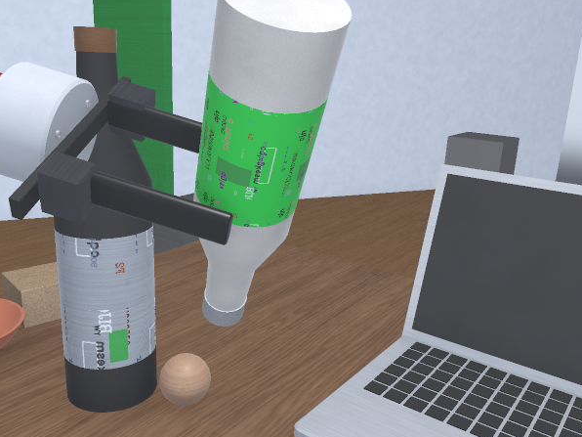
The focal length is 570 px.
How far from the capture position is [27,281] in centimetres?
61.2

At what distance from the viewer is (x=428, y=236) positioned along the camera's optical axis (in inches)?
23.23

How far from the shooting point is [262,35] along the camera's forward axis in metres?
0.23

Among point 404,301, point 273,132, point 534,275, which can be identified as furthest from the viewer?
point 404,301

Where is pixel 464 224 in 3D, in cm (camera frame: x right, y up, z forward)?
(17.5, -0.6, 57.0)

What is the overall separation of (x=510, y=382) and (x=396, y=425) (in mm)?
134

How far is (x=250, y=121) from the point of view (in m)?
0.26

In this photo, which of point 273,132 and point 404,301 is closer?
point 273,132

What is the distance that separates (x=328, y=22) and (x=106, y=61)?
231 millimetres

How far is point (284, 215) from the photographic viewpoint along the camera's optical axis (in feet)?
1.03

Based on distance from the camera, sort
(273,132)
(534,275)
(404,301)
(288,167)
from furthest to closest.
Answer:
1. (404,301)
2. (534,275)
3. (288,167)
4. (273,132)

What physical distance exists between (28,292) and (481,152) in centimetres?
237.8

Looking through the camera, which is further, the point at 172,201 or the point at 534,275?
the point at 534,275

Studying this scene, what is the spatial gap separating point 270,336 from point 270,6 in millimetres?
421

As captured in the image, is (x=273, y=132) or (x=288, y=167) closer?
(x=273, y=132)

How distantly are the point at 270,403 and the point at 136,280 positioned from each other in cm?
15.8

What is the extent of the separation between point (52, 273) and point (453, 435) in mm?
454

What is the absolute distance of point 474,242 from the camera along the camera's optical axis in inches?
22.14

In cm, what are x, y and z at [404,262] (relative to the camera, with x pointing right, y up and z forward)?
(57.1, -22.1, 283.8)

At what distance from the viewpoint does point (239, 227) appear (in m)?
0.31

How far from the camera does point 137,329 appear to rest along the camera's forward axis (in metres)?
0.46

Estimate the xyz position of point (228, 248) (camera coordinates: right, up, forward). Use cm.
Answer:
(-3.6, -1.7, 32.2)

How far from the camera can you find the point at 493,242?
55.2cm
